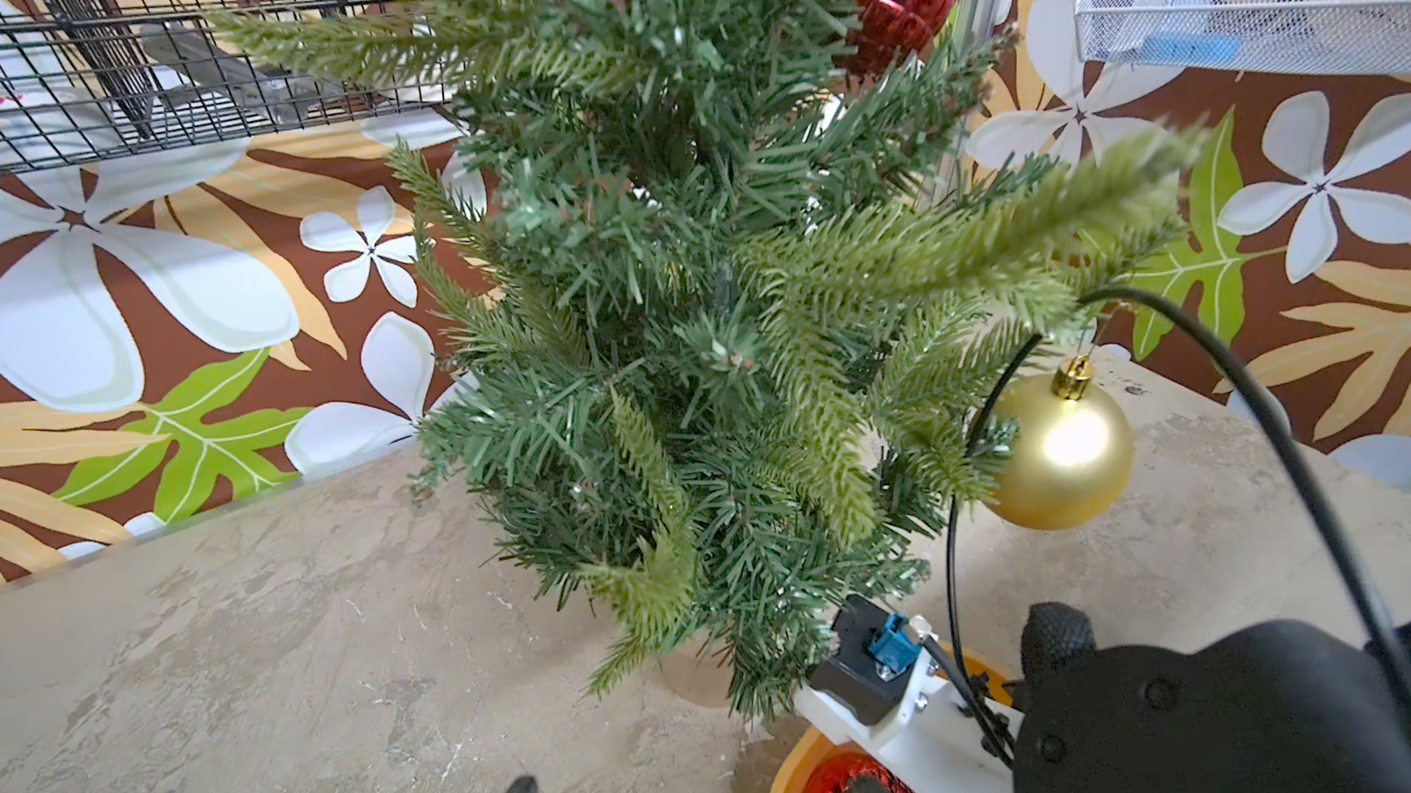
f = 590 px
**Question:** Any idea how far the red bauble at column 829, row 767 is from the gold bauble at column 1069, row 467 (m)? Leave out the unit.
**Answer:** 0.178

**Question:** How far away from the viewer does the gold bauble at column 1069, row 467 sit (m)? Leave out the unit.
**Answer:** 0.215

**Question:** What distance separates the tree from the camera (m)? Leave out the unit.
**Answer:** 0.186

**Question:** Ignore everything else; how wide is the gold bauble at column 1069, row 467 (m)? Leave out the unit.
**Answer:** 0.046

